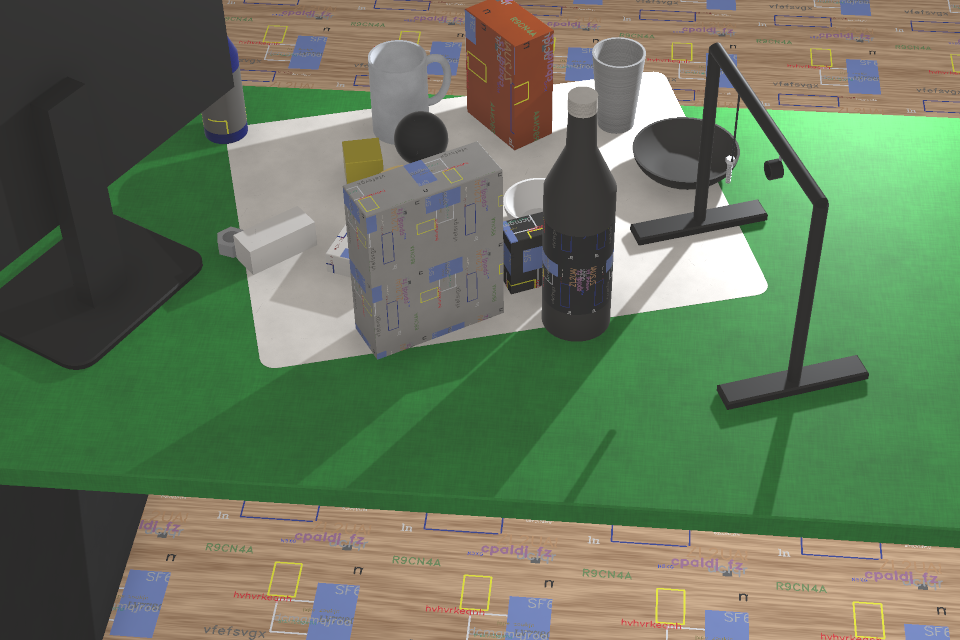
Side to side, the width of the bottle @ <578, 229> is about 0.07 metres.
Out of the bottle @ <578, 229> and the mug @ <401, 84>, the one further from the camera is the mug.
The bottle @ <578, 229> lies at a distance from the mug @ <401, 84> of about 0.41 metres.
